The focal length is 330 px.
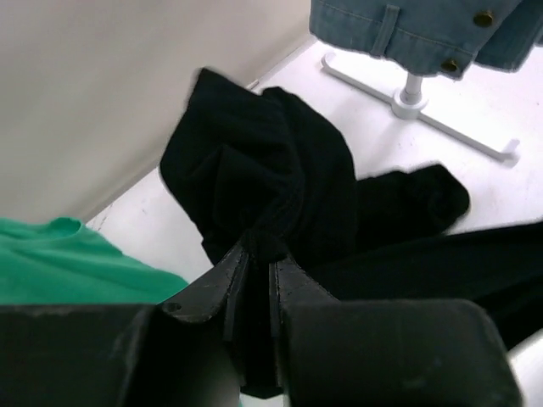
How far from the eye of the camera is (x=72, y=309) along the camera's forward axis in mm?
34

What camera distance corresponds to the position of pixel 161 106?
0.603m

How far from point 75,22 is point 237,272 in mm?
488

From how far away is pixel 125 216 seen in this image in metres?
0.631

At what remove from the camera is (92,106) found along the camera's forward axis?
52.0 centimetres

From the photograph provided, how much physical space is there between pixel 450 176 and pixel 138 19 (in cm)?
51.7

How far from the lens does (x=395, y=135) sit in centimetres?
57.2

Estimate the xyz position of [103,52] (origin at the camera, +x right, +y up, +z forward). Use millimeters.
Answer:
(-247, 225, 477)

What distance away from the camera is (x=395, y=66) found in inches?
24.19

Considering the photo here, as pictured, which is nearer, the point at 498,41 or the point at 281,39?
the point at 498,41

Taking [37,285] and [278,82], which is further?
[278,82]

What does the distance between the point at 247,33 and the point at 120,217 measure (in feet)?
1.381

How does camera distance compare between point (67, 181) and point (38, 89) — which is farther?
point (67, 181)

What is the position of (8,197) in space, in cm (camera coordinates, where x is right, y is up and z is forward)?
(-43.2, 1.8, 53.5)

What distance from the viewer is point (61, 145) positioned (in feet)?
1.743

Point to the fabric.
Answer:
(255, 178)

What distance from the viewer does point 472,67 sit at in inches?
23.30

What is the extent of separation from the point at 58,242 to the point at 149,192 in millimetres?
304
